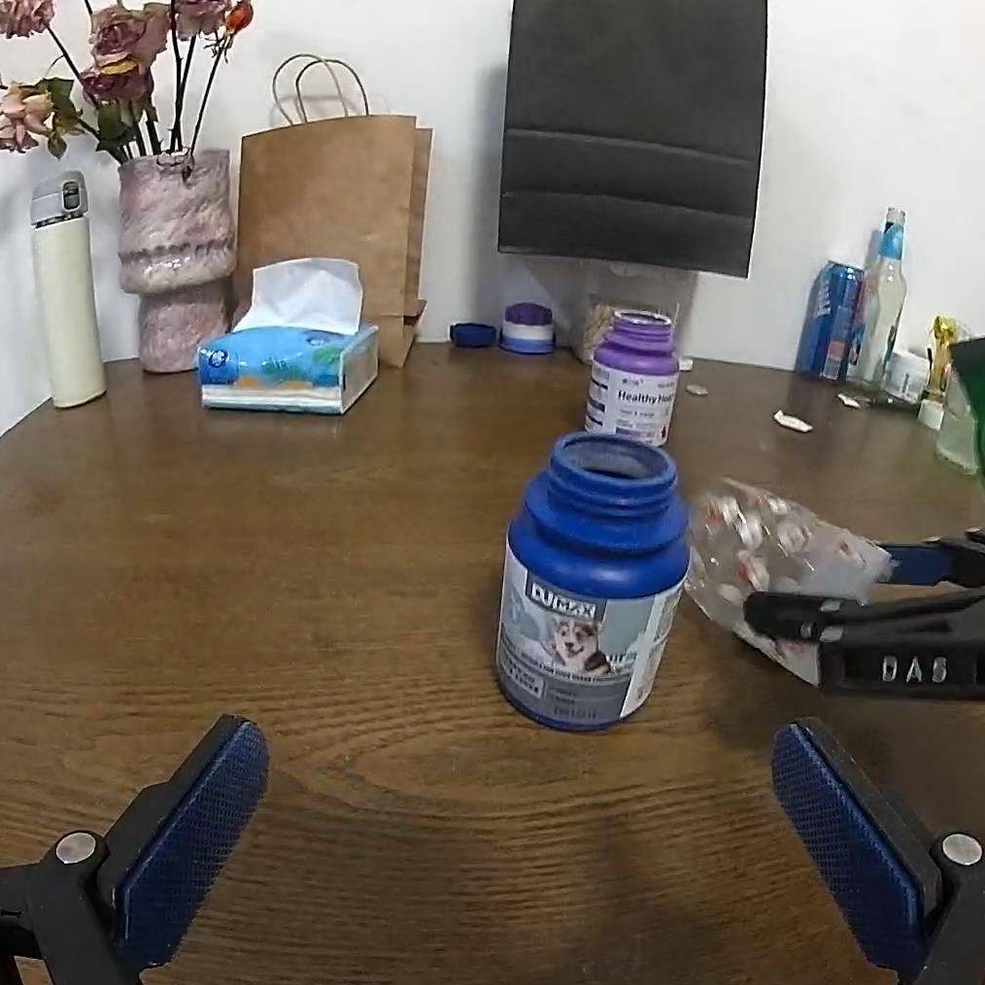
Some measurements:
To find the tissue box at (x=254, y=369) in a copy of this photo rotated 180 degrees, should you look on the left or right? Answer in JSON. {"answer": "right"}
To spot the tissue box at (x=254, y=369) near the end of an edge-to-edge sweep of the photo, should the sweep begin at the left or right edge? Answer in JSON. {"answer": "right"}
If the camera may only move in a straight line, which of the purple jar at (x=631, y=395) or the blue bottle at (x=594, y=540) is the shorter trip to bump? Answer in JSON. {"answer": "the blue bottle"}
